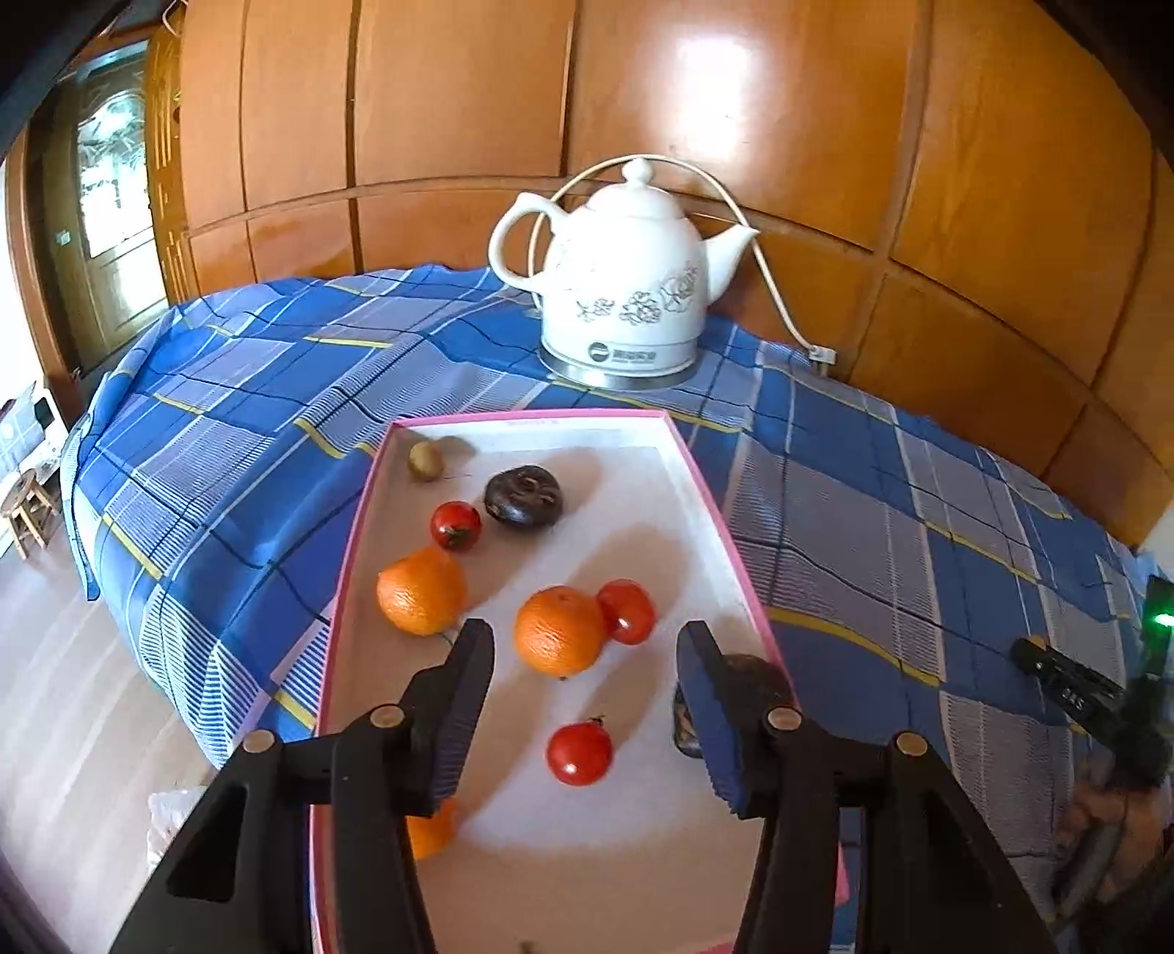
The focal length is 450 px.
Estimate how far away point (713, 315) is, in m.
0.501
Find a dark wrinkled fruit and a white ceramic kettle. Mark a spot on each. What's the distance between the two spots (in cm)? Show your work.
Dark wrinkled fruit: pixel (523, 498), depth ≈ 23.6 cm
White ceramic kettle: pixel (629, 279), depth ≈ 31.3 cm
Gap across the image ≈ 18.4 cm
Depth gap = 31.3 - 23.6 = 7.7 cm
Straight-line distance = sqrt(gap across the image^2 + depth gap^2) = sqrt(18.4^2 + 7.7^2) = 19.9 cm
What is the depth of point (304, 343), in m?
0.432
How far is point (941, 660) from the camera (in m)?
0.206
